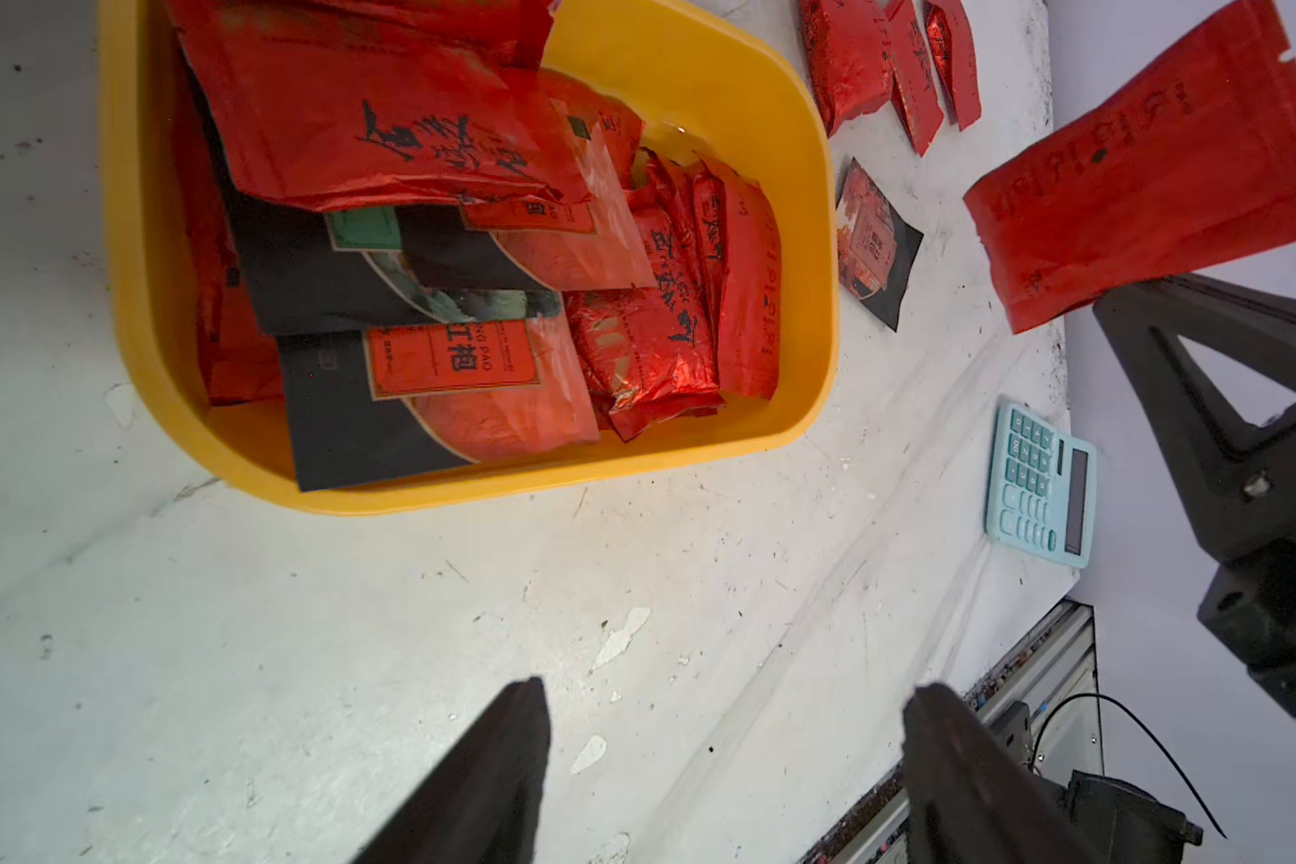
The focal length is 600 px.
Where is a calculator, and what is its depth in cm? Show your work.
Position in the image: (1044, 497)
Endpoints: (1034, 554), (1051, 426)
Size in the image = sqrt((1051 - 1034)^2 + (554 - 426)^2) = 129 px
Actual size: about 11.7 cm
Depth = focal length * actual size / size in the image = 600 * 11.7 / 129 = 54.4 cm
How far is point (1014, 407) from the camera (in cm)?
55.4
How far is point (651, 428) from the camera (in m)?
0.239
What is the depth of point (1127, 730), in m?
0.707
